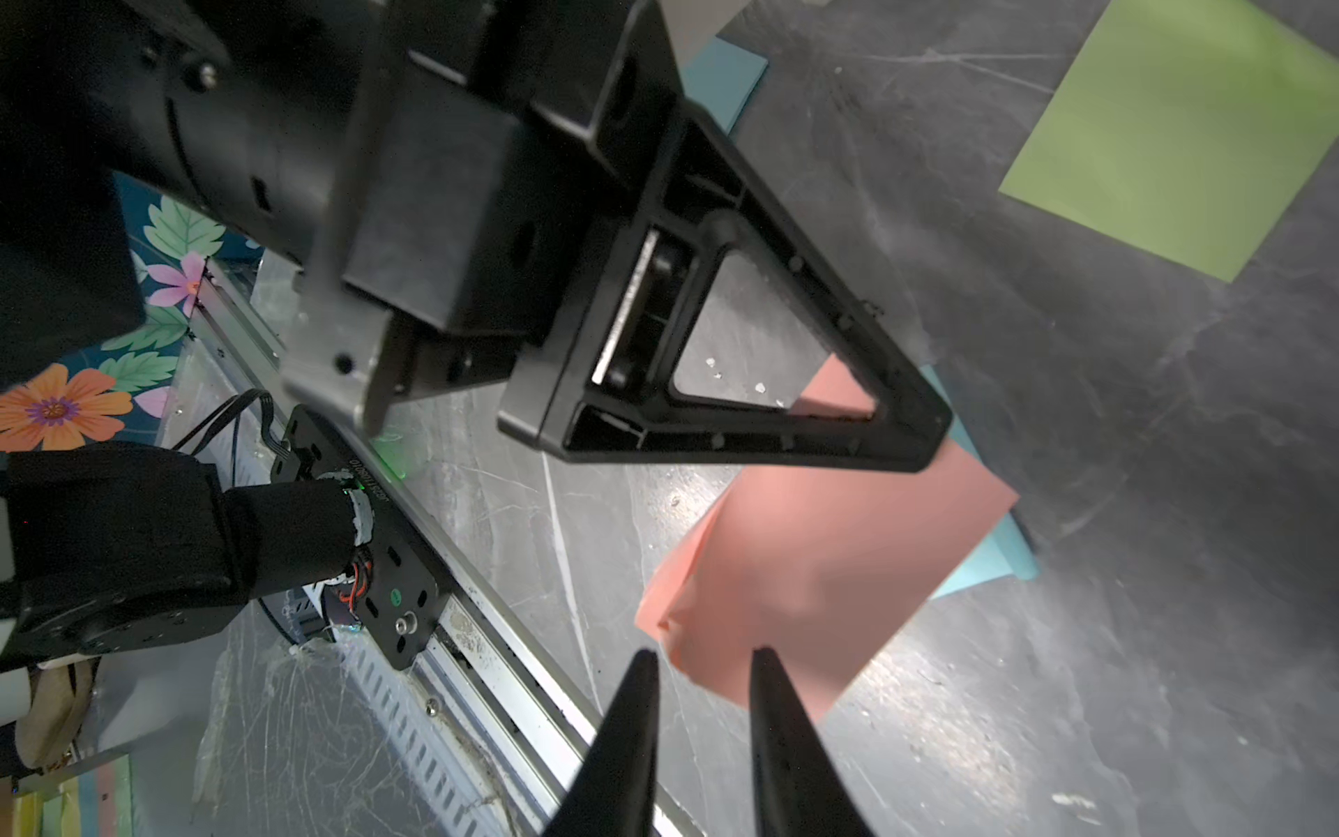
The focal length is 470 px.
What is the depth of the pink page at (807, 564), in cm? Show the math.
True size ≈ 6.2 cm
Edges: (699, 684), (891, 473)
Size in the image = √((891 − 699)² + (684 − 473)²) = 285 px
Depth = focal length × true size / size in the image = 470 × 6.2 / 285 = 10.2 cm
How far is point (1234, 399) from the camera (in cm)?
14.6
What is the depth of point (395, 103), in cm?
5.6
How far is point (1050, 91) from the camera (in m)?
0.168
